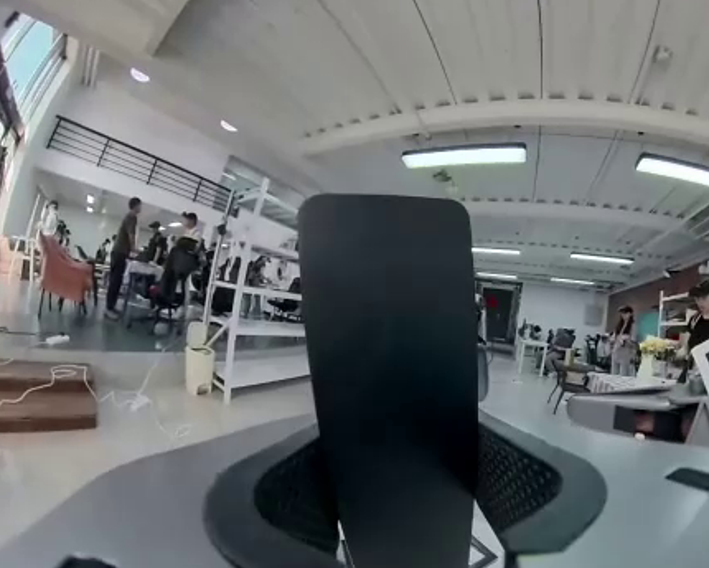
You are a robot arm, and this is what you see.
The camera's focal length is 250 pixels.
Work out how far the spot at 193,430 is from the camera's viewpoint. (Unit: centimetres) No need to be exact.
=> 147 cm.
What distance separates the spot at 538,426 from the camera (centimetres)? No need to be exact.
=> 198 cm.
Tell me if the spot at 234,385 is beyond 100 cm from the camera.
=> Yes.
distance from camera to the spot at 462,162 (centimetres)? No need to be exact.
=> 202 cm.
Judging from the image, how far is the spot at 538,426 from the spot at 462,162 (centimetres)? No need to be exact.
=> 287 cm.
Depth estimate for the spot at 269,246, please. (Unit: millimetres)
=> 2317 mm.
